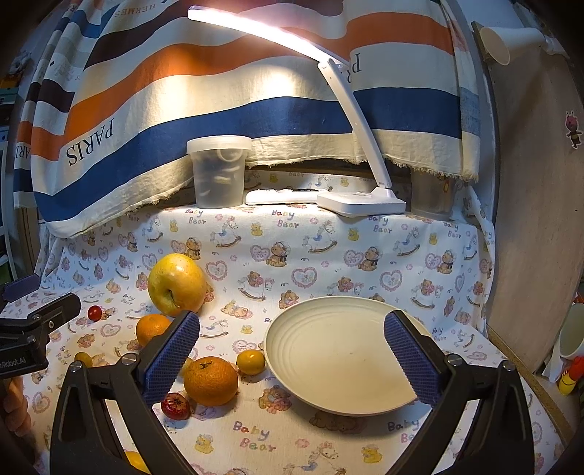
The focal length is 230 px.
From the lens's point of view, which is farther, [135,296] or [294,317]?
[135,296]

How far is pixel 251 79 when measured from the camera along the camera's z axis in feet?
0.95

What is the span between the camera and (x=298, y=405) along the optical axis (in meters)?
0.17

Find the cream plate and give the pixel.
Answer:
[339, 350]

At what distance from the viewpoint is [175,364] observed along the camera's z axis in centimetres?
7.5

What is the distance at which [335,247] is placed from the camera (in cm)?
30.5

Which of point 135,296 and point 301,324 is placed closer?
point 301,324

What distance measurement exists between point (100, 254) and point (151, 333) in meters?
0.28

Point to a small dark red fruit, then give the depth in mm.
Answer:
[176,406], 133 mm

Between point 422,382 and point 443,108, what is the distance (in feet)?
1.00

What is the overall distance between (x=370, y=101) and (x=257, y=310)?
0.34 meters

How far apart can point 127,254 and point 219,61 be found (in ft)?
1.27

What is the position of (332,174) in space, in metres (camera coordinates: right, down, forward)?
(0.075, -0.134, 0.396)

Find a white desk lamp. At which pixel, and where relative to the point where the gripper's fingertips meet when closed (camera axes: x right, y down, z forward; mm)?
(361, 202), offset (89, -93, 147)

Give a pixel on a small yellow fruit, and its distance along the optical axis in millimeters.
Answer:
(251, 361), 195 millimeters

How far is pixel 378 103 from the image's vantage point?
24.9cm

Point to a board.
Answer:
(537, 219)

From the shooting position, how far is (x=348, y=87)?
24.0cm

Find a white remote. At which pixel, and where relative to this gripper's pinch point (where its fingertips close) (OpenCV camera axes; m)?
[283,196], offset (-0.015, -0.114, 0.214)

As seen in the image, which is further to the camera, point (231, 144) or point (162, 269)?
point (231, 144)

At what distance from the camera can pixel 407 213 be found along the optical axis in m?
0.32

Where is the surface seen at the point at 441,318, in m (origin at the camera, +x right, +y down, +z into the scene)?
(0.234, 0.112, 0.281)

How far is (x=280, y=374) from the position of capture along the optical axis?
0.19 meters
